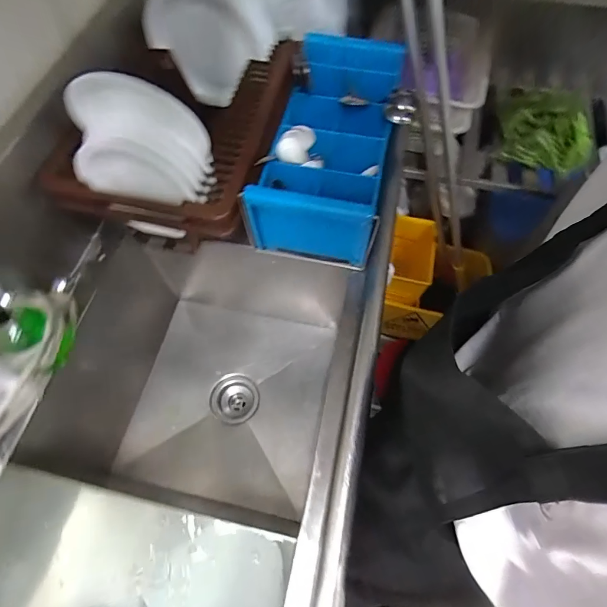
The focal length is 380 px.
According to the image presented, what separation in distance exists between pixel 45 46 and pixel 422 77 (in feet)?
2.81

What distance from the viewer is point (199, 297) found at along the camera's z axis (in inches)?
39.77

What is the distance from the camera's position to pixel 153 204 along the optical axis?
24.13 inches

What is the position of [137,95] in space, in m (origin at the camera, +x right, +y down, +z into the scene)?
(-0.221, -0.276, 0.511)

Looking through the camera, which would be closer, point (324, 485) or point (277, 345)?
point (324, 485)

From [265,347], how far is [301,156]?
485 mm

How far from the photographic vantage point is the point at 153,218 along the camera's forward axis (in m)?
0.64

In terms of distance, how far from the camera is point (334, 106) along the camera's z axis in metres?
0.71

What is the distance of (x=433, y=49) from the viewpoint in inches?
29.74

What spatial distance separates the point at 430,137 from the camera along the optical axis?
3.390 feet

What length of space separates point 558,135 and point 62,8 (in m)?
1.22

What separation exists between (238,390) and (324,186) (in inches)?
22.51

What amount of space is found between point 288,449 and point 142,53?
892mm

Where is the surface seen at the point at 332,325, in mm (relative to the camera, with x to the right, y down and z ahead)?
(74, 59, 966)

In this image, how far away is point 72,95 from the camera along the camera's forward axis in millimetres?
527

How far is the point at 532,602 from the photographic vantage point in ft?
0.95

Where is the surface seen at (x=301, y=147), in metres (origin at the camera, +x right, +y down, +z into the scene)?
(-0.003, -0.292, 0.714)

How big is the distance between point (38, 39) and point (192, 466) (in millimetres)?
1025

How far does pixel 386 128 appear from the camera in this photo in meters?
0.67

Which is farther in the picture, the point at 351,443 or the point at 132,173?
the point at 132,173

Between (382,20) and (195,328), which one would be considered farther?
(382,20)

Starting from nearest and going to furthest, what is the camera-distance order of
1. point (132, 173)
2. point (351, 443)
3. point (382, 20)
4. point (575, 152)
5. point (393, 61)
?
point (351, 443) → point (132, 173) → point (393, 61) → point (575, 152) → point (382, 20)

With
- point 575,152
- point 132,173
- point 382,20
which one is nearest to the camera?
point 132,173
